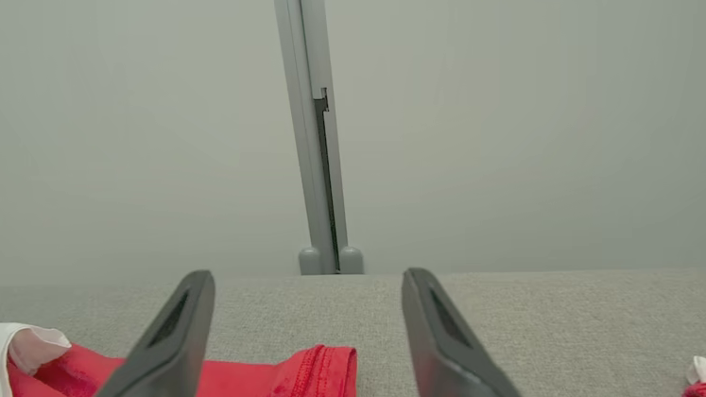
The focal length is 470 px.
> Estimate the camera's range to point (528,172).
About 728 mm.
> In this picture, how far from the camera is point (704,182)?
About 712 mm.
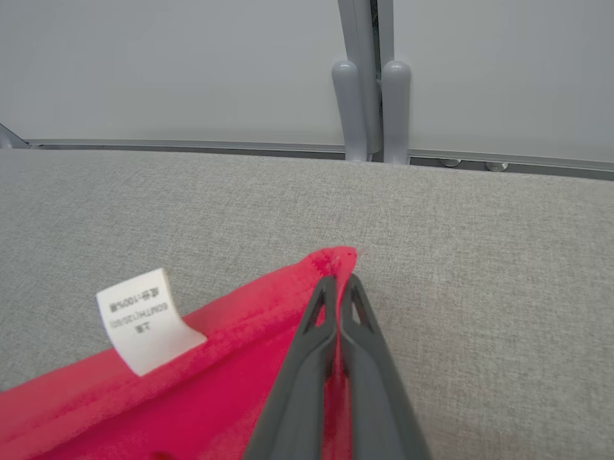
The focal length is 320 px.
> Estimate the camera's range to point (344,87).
About 464 mm.
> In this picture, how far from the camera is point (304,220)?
About 175 mm.
